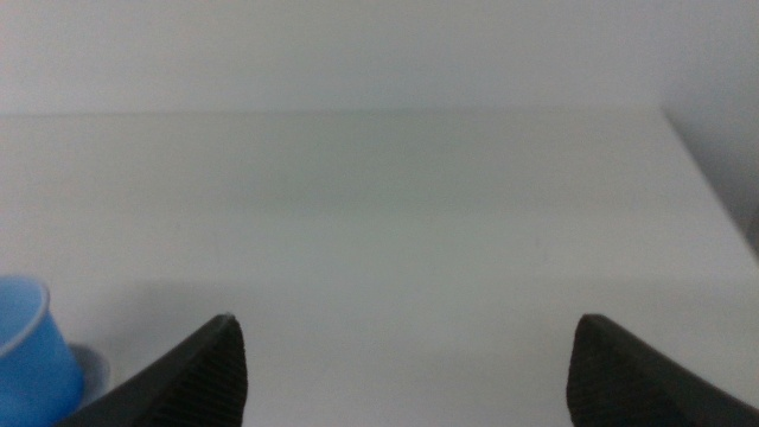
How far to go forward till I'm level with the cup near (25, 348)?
13.0 cm.

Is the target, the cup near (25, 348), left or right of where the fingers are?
Left.

